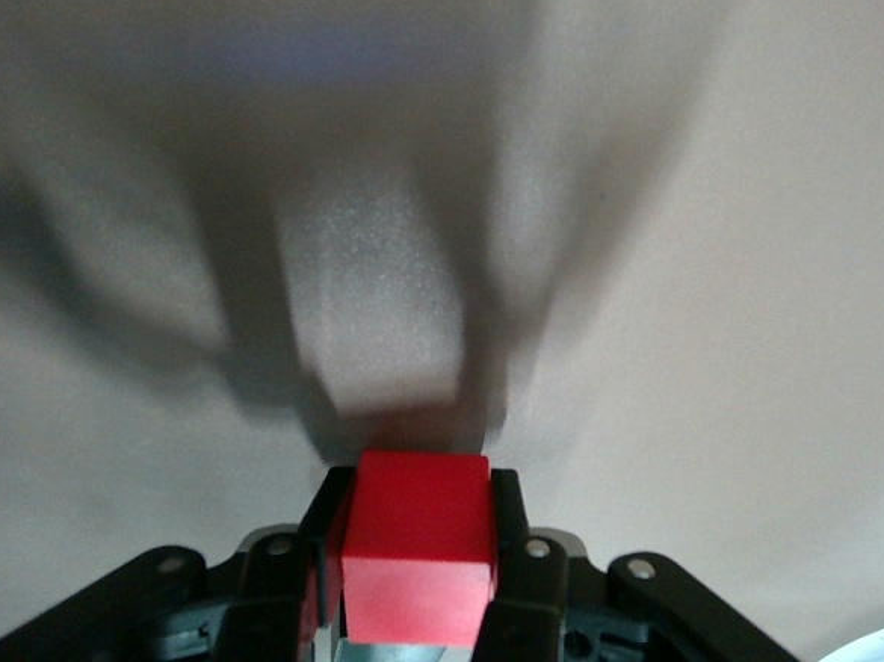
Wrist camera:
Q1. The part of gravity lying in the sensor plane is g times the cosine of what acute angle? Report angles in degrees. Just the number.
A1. 44

